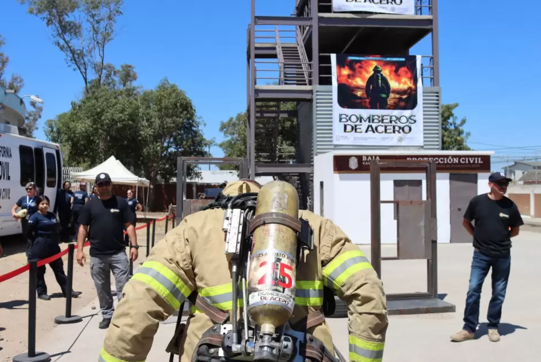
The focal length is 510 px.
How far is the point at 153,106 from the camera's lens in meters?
32.7

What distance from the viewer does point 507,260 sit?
225 inches

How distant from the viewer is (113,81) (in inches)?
1837

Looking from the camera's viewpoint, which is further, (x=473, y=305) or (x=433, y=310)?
(x=433, y=310)

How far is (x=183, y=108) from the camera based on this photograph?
33.2 metres

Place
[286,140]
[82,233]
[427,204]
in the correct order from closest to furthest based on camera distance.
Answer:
[82,233] → [427,204] → [286,140]

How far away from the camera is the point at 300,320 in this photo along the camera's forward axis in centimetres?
216

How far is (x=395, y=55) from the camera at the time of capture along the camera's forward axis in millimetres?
22828

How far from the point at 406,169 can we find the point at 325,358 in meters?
15.0

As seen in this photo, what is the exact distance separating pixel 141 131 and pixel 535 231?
22.5 m

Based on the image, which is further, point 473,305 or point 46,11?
point 46,11

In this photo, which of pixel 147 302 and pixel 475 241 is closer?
pixel 147 302

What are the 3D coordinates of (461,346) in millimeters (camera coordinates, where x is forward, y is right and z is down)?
(5551, 2060, 1780)

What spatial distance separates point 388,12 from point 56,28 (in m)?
29.4

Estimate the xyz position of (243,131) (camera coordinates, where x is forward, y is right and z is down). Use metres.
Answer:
(40.38, -2.15, -3.86)

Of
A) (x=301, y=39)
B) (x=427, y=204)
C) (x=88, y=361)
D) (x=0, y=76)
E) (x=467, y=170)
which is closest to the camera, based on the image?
(x=88, y=361)

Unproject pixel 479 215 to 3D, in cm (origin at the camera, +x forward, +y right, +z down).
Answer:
(582, 236, 39)

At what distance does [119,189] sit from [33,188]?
23.3 metres

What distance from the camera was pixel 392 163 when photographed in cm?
720

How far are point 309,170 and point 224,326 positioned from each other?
17533 millimetres

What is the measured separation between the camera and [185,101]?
108ft

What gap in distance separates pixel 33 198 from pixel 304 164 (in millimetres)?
10492

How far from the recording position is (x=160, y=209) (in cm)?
3638
